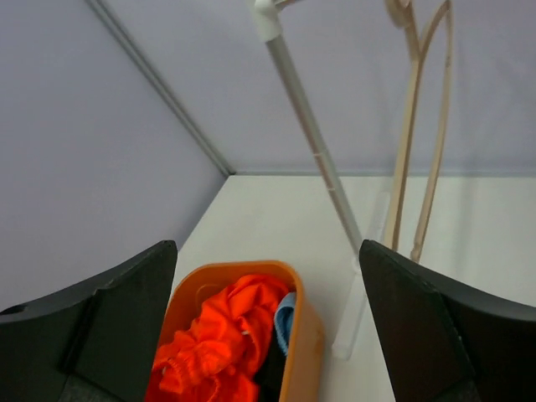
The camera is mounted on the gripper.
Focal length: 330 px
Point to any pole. <310, 134>
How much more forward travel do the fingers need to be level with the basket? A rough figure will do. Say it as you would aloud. eight centimetres
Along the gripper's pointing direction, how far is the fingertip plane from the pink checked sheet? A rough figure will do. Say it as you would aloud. not found
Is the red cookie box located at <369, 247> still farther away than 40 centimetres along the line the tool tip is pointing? not in the image
